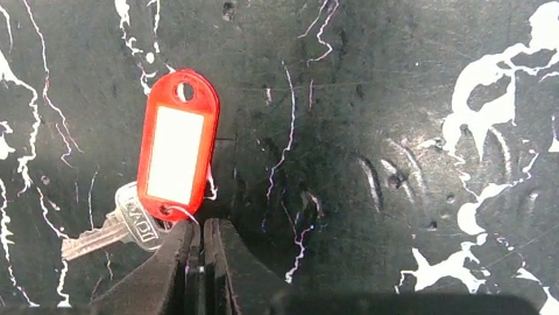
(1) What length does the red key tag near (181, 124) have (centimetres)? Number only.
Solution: 5.0
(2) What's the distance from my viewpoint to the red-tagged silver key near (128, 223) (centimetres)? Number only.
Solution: 16.2
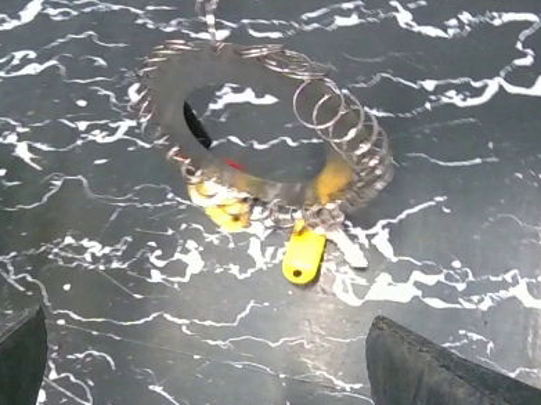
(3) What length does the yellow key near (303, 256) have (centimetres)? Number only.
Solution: 3.6
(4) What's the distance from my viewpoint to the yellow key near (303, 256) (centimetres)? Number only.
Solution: 35.3
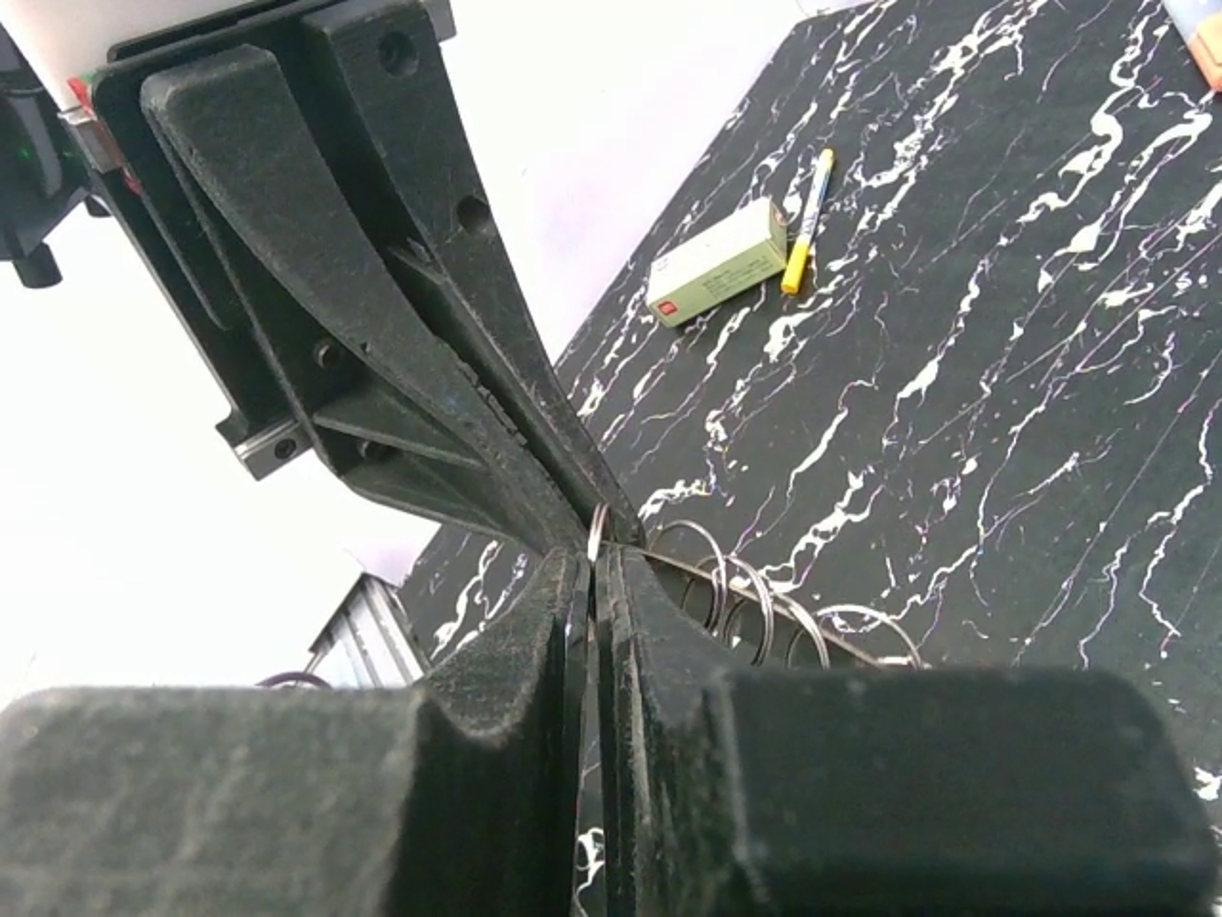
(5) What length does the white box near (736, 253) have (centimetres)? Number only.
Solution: 11.8
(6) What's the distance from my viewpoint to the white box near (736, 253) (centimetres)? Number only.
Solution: 55.1
